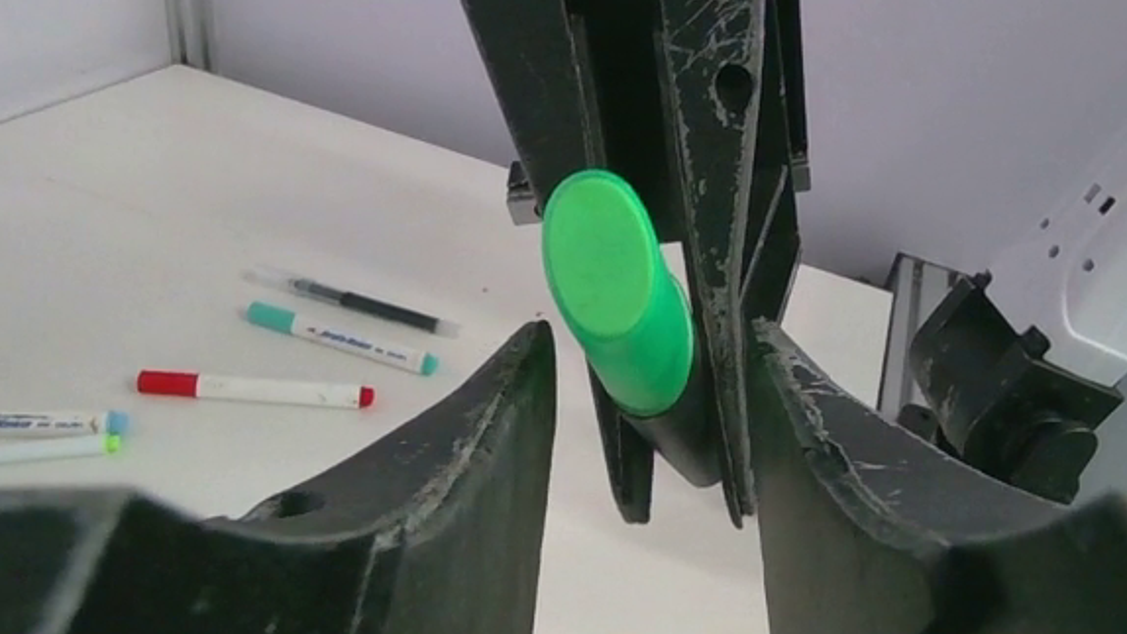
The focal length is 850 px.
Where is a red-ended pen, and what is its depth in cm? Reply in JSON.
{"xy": [156, 381], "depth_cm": 45.2}
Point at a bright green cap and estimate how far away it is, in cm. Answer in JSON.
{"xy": [617, 297], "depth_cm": 11.2}
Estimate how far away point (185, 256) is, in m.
0.56
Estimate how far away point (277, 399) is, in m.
0.46
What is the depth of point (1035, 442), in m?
0.38
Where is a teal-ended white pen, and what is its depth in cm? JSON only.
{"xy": [266, 317], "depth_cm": 51.4}
